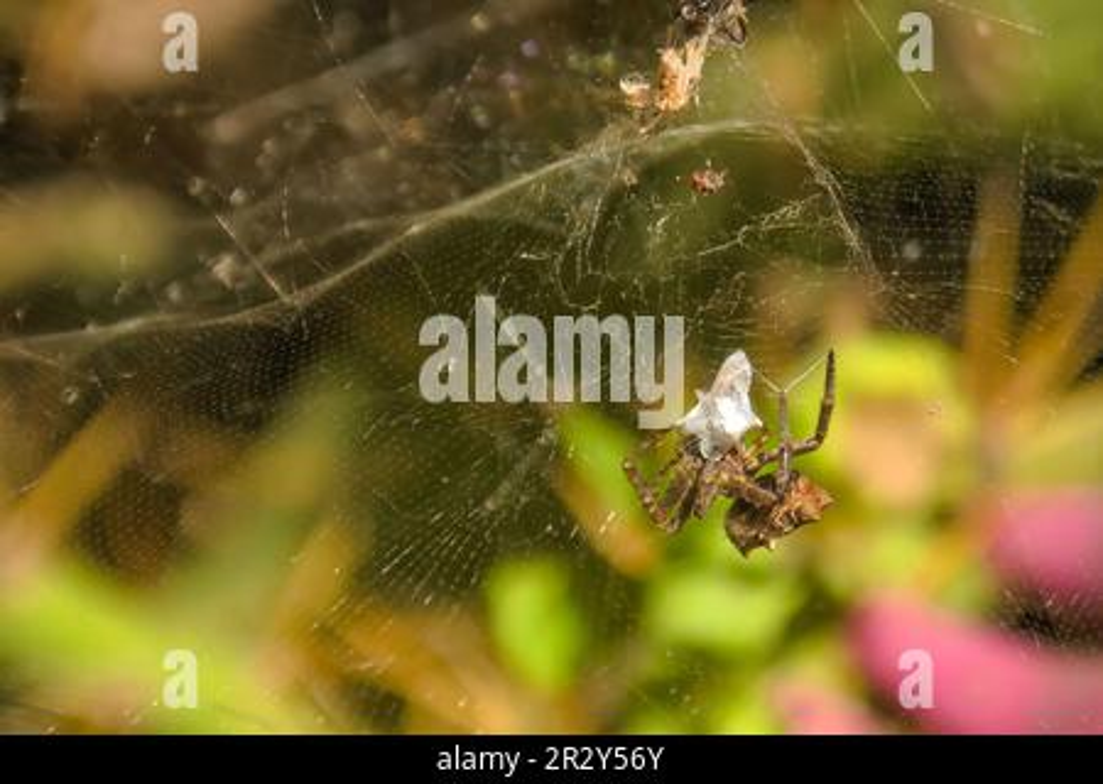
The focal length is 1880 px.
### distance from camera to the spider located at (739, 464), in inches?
6.3 inches

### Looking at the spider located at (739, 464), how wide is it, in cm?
1.4 centimetres

